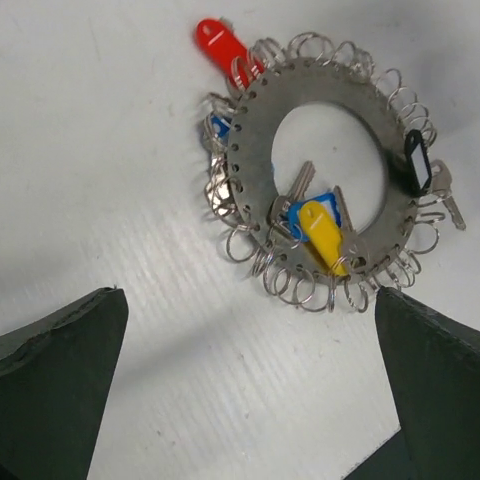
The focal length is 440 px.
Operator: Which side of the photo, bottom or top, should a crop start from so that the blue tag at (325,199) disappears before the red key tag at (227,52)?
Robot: bottom
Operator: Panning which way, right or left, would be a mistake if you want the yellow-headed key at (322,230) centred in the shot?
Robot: left
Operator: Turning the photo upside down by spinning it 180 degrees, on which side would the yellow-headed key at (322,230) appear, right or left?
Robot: left
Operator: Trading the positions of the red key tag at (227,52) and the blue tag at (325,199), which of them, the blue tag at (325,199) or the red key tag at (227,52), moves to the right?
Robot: the red key tag
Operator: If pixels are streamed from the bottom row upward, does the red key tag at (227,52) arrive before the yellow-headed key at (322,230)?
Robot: no
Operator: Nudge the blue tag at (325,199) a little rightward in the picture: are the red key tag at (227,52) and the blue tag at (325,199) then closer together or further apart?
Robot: further apart
